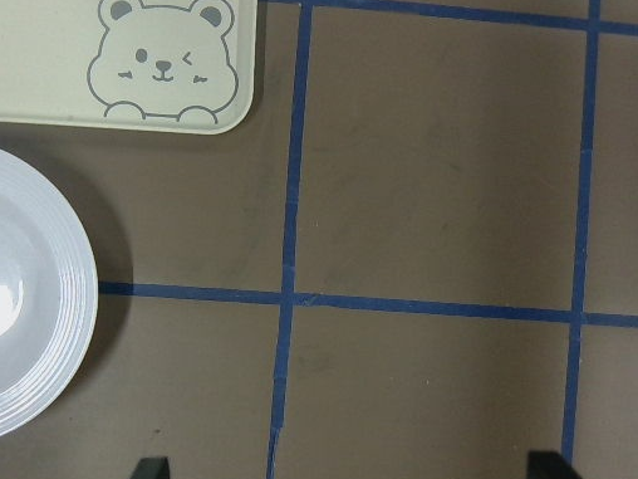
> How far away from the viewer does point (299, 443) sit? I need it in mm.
458 mm.
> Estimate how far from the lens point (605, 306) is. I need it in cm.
48.1 cm.
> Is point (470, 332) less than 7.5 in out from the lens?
No.
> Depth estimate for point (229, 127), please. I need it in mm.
454 mm.
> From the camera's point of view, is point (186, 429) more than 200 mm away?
Yes.
